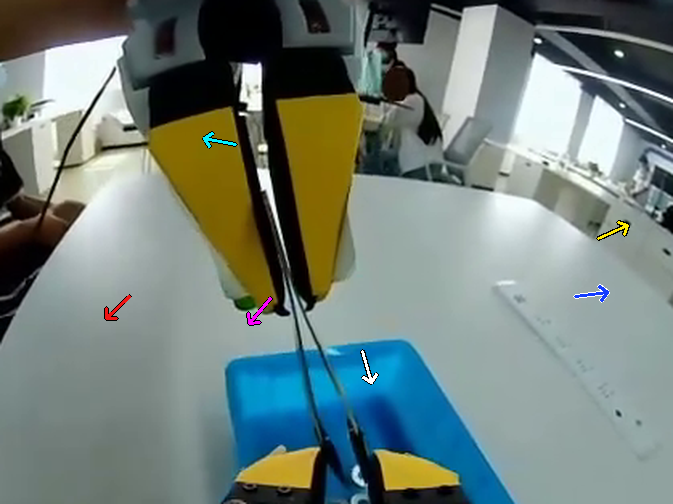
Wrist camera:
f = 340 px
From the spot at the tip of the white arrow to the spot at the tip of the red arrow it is 24.3 centimeters.
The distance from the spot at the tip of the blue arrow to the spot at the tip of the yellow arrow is 204.9 centimeters.
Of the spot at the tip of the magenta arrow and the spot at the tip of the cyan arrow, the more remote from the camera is the spot at the tip of the magenta arrow.
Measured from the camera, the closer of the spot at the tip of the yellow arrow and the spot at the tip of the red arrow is the spot at the tip of the red arrow.
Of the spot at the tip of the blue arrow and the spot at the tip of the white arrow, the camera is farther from the spot at the tip of the blue arrow.
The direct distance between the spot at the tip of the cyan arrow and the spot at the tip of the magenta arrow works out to 24.0 centimeters.
